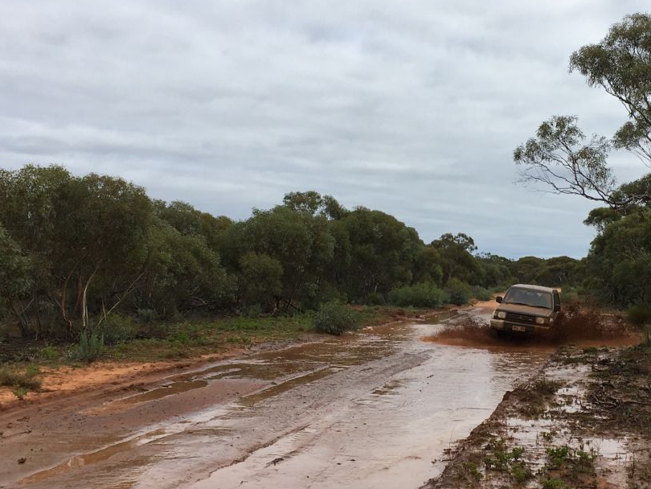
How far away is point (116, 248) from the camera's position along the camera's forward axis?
2190 centimetres

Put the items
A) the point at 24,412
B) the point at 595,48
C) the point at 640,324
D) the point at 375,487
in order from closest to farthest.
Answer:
the point at 375,487, the point at 24,412, the point at 595,48, the point at 640,324

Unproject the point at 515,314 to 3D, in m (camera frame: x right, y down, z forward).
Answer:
(6.88, 2.52, 24.46)

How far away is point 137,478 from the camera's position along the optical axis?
8.31 meters

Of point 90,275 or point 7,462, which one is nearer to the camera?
point 7,462

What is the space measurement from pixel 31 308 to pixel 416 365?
1319cm

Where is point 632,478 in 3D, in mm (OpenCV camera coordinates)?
(3703, 2837, 7869)

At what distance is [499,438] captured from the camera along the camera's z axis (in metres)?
10.1

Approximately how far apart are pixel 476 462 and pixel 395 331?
20290 millimetres

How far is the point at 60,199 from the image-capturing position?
2103cm

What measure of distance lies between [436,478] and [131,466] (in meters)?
3.66

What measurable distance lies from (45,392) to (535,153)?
572 inches

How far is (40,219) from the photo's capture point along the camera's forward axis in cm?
2069

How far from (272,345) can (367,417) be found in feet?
36.1

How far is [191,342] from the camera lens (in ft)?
71.3

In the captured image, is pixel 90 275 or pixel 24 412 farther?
pixel 90 275

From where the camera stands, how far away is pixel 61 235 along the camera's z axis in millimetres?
21173

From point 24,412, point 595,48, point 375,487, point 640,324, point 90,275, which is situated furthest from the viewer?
point 640,324

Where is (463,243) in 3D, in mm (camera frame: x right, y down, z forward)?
(14077, -105, 69842)

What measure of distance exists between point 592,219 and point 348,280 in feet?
51.7

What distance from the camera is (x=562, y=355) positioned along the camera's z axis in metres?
21.5

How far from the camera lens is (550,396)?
1385cm
